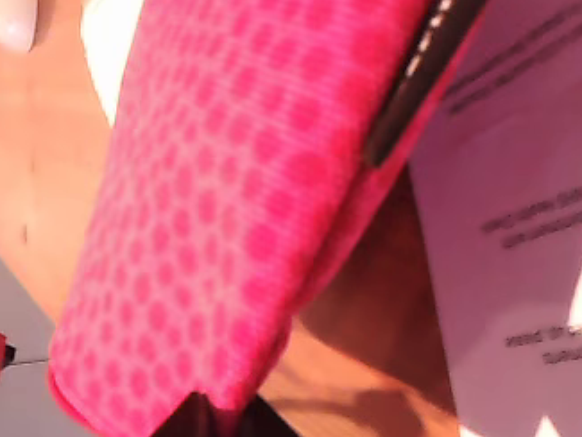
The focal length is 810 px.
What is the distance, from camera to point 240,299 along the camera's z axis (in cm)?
12.5

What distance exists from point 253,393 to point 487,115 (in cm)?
9.2

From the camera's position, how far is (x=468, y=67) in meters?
0.19

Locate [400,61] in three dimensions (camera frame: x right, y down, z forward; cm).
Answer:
(1.6, -2.3, 12.1)

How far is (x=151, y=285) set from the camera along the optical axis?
0.486 feet

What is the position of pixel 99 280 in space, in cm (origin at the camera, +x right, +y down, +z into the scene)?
(-4.0, 1.3, 16.5)

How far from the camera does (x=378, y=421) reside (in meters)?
0.23

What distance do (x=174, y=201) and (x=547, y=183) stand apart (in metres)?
0.08

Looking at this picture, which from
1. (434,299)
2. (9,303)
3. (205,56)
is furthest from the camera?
(9,303)

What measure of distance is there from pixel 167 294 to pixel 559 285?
0.262ft

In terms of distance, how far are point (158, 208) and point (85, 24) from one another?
1.300 ft

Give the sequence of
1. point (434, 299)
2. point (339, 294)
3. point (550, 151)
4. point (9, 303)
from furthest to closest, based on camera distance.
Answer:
point (9, 303)
point (339, 294)
point (434, 299)
point (550, 151)

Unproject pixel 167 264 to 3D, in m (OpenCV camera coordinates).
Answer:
(-0.022, 0.008, 0.145)

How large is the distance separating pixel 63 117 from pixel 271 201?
1.598 feet

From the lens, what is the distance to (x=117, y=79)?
449 mm

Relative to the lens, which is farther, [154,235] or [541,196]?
[541,196]

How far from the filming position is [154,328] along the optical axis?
0.474 feet

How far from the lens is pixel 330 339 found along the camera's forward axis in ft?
0.82

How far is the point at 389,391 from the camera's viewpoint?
22.3cm

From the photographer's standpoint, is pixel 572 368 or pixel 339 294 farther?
pixel 339 294

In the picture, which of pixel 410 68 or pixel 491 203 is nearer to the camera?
pixel 410 68

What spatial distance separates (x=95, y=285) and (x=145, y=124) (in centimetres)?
3.5

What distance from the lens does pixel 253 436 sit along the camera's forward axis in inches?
4.34
